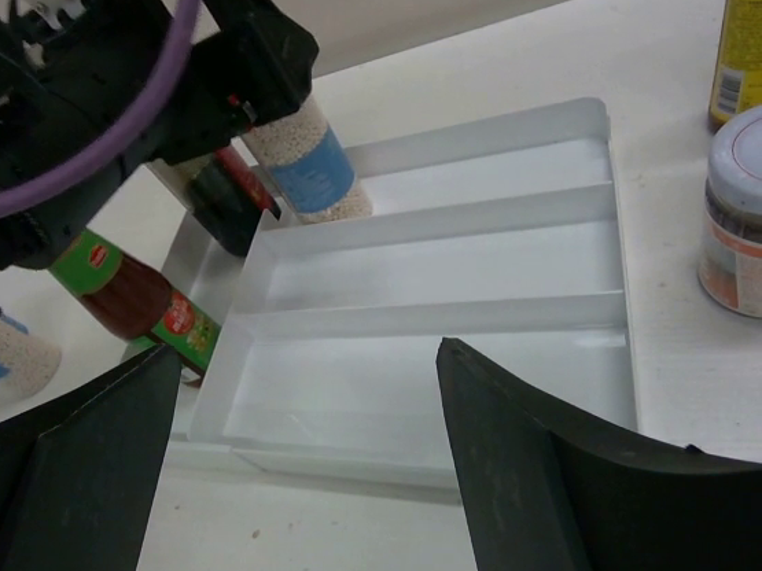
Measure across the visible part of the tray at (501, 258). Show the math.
Real size: about 26.7 cm
Edges: (223, 324), (623, 281)
Size in the image = sqrt((623 - 223)^2 + (324 - 281)^2) = 402 px
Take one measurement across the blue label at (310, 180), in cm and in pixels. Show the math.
Real size: about 5.2 cm
Edges: (287, 196), (345, 157)
Size in the image = sqrt((345 - 287)^2 + (196 - 157)^2) = 70 px
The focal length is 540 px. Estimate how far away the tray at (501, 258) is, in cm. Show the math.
Depth = focal length * real size / size in the image = 540 * 26.7 / 402 = 35.9 cm
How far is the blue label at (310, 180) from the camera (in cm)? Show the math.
Depth = focal length * real size / size in the image = 540 * 5.2 / 70 = 40.1 cm
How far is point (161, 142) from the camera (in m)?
0.254
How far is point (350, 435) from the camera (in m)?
0.343
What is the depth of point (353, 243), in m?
0.429
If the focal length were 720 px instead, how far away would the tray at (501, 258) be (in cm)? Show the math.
Depth = focal length * real size / size in the image = 720 * 26.7 / 402 = 47.8 cm
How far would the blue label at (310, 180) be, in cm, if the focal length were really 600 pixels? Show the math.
Depth = focal length * real size / size in the image = 600 * 5.2 / 70 = 44.6 cm
